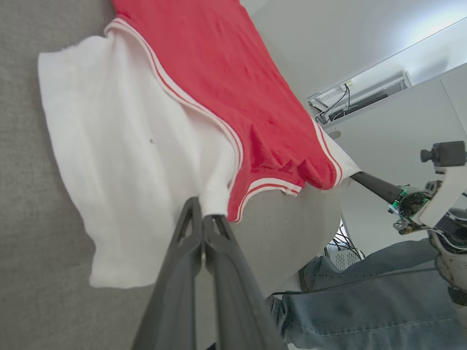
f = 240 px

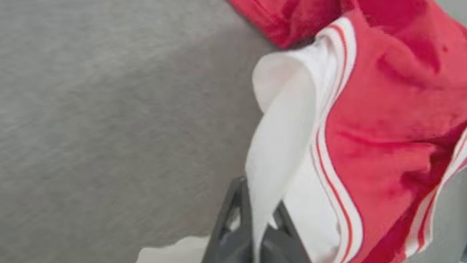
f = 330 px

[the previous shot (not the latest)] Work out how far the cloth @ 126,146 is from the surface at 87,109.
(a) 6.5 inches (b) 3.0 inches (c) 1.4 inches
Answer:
c
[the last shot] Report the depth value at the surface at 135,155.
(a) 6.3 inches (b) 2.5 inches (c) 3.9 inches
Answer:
a
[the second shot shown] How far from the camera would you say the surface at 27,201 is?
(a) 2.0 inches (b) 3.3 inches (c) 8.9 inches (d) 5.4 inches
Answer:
d
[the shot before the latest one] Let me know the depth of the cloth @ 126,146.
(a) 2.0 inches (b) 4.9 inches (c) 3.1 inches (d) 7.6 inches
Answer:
b
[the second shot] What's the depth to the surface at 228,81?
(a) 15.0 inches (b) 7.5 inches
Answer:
b
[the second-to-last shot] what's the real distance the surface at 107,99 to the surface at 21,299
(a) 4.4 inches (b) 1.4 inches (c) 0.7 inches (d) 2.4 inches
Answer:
a
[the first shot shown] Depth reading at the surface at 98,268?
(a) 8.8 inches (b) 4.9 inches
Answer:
b
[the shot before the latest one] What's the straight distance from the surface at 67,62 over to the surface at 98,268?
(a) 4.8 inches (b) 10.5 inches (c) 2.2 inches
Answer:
a
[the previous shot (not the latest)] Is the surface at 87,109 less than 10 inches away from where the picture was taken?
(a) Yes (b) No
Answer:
a
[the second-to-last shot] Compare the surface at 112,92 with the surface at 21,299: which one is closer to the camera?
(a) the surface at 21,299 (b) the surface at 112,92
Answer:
a
